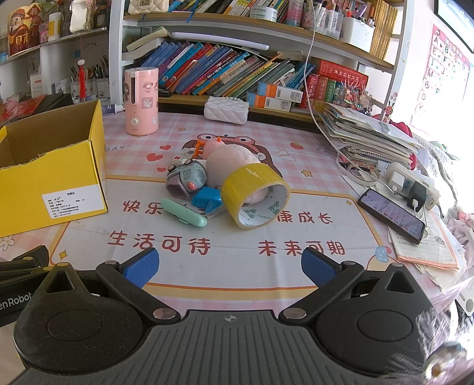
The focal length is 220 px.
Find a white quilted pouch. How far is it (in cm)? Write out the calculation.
Position in the image: (227, 110)
Edges: (203, 105), (248, 112)
Size in pixels = √((248 − 203)² + (112 − 105)²) = 46 px
True size ≈ 12.4 cm
Depth = focal length × true size ÷ size in pixels = 220 × 12.4 ÷ 46 = 59.3 cm
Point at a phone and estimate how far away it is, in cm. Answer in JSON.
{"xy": [391, 215], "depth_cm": 34.8}
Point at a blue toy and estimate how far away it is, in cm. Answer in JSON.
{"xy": [207, 198], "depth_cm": 30.9}
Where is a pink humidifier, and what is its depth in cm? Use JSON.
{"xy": [141, 101], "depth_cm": 44.1}
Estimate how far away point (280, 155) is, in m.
0.50
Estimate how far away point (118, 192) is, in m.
0.33
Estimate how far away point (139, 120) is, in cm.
46.8
